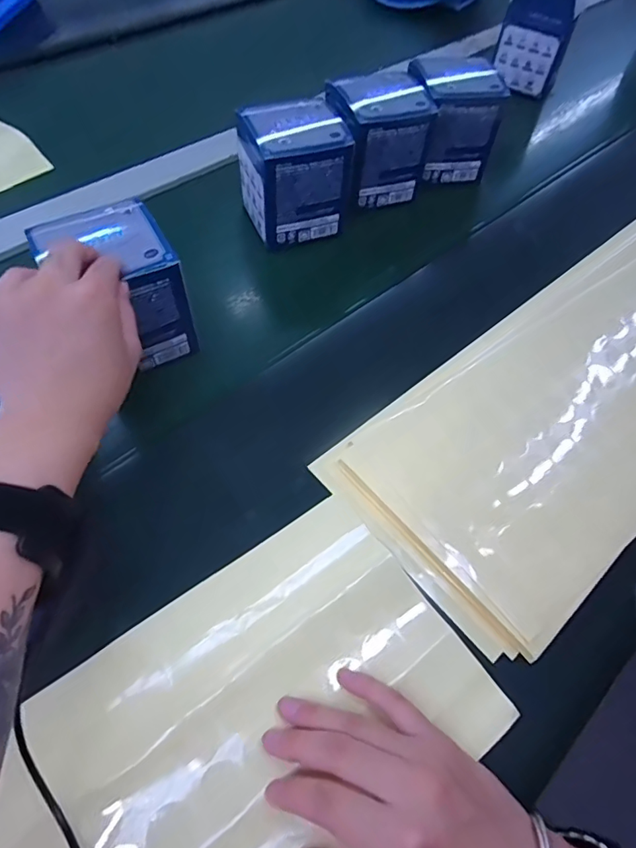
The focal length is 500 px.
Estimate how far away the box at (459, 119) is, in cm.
52.2
